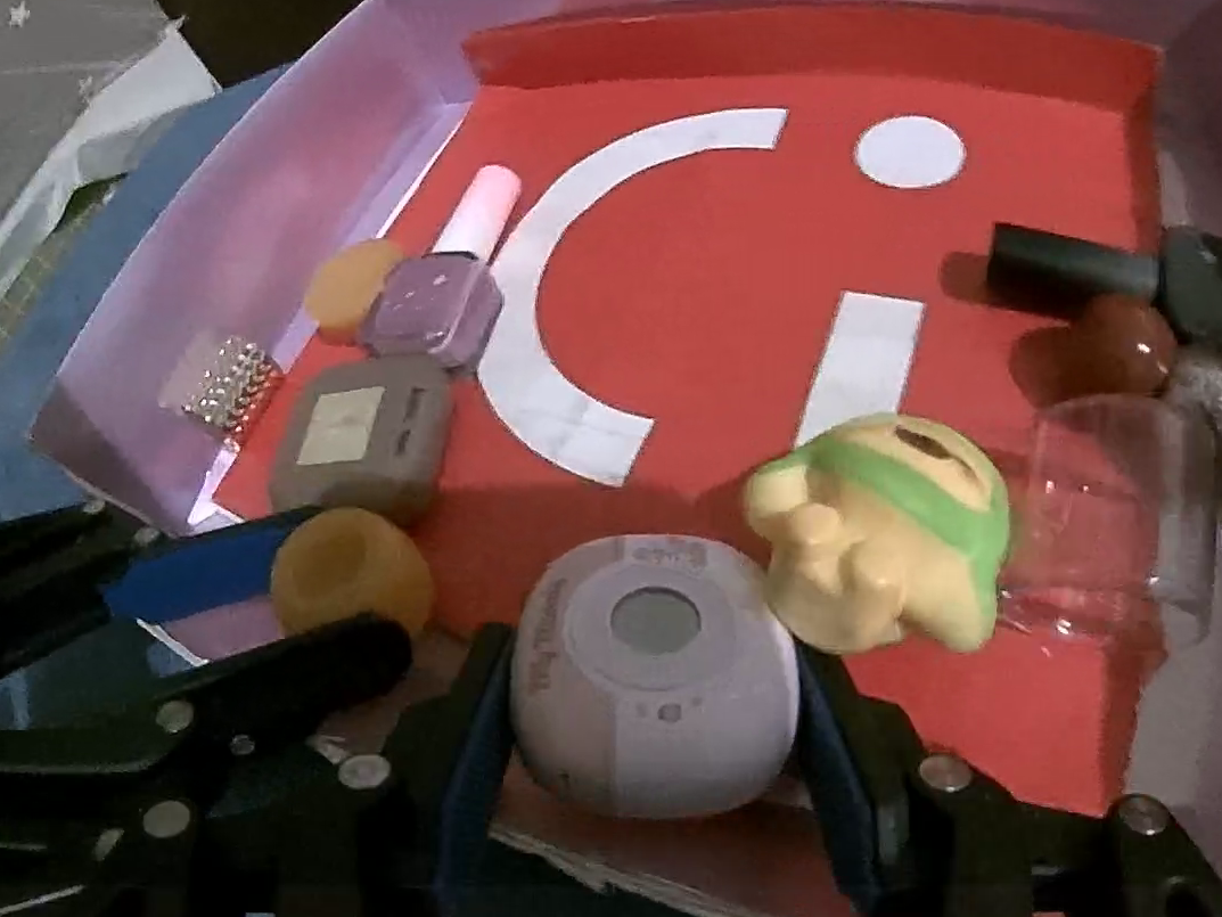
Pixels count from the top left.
Question: Would the lilac rounded gadget seen at 655,677 go between two walls 100 millimetres apart? Yes or no?
Answer: yes

Question: Find the real distance, not the image one, between the lilac rounded gadget seen at 655,677 and the dark bottle seen at 1207,288.
Answer: 141 millimetres

Question: At what distance from the camera does the dark bottle seen at 1207,288 appear?
Answer: 114 millimetres

